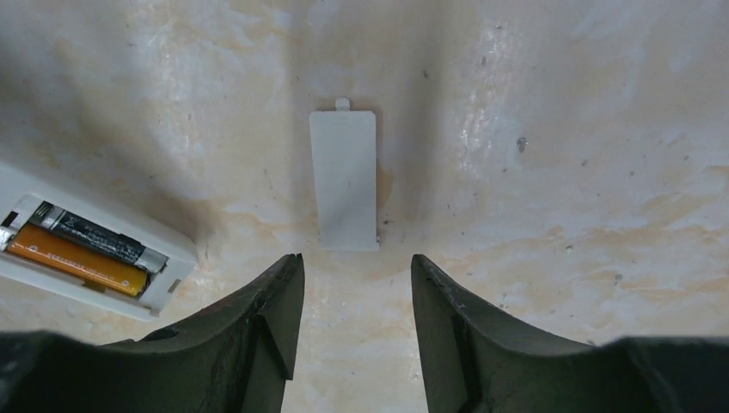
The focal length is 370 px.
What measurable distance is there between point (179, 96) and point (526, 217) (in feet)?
0.47

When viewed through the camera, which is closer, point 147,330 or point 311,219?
point 311,219

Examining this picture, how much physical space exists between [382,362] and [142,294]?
126 millimetres

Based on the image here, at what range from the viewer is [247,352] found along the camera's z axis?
2.92 inches

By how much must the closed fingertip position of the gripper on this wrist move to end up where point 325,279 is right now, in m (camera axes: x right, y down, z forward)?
(-0.015, 0.013, 0.028)

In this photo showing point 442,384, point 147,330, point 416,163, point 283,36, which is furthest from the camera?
point 147,330

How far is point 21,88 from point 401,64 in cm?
14.1

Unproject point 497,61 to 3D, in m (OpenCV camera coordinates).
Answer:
(0.044, -0.049, 0.122)

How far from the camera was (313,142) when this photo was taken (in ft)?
0.46

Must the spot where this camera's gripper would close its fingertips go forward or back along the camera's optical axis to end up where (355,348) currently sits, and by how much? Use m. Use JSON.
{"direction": "forward", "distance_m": 0.052}

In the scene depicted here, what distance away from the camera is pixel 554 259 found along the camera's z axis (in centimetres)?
16.3

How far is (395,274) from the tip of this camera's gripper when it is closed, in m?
0.03

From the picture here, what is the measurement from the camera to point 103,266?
0.15 m

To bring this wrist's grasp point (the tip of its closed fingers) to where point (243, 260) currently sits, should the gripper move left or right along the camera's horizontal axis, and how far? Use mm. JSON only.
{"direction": "left", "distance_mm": 52}

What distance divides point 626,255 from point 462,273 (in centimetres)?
7.0

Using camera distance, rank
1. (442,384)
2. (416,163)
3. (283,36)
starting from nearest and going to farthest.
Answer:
(442,384) → (283,36) → (416,163)

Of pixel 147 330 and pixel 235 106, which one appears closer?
pixel 235 106

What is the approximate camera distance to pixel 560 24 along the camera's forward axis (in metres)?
0.12

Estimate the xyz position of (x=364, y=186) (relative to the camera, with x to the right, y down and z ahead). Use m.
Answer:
(0.000, -0.009, 0.146)

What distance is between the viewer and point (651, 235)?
0.504 feet

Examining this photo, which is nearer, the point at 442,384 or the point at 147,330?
the point at 442,384

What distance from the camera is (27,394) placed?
3.1 cm

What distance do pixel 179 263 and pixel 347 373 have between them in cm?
11.2

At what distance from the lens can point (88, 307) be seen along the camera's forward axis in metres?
0.20

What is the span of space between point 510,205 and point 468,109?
4.4 cm

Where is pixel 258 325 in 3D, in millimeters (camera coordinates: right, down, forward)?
(-24, 26, 84)

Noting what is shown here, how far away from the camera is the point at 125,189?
0.515ft
